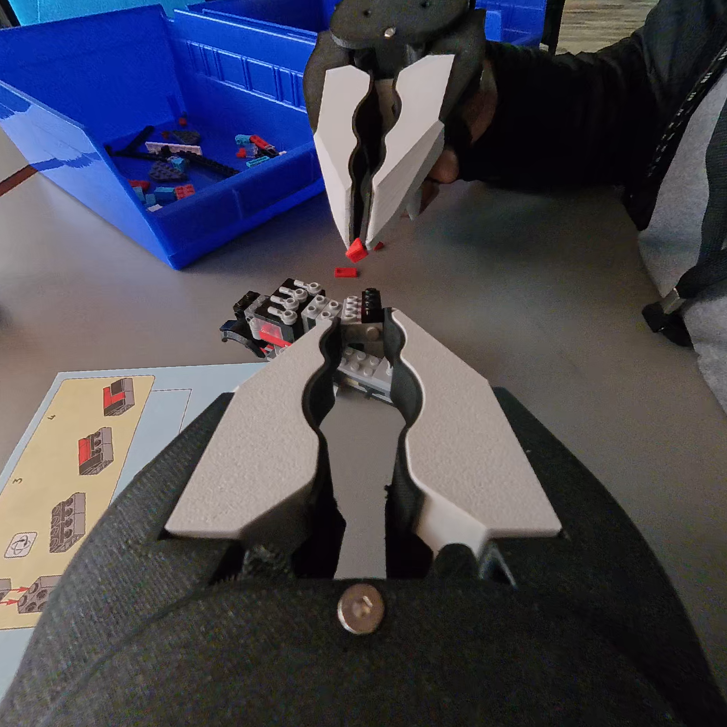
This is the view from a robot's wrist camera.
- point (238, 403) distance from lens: 0.091 metres.
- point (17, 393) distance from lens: 0.209 metres.
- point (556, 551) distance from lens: 0.062 metres.
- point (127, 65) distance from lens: 0.397 metres.
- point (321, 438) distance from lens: 0.082 metres.
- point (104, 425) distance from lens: 0.197 metres.
